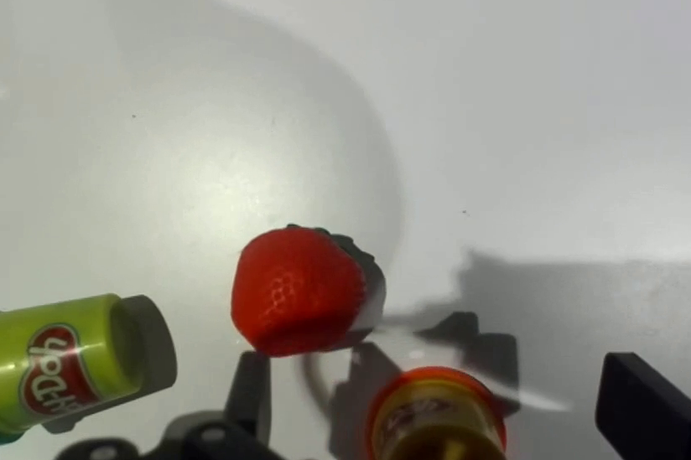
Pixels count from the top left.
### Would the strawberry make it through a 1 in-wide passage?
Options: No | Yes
No

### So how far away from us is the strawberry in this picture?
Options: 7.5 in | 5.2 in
7.5 in

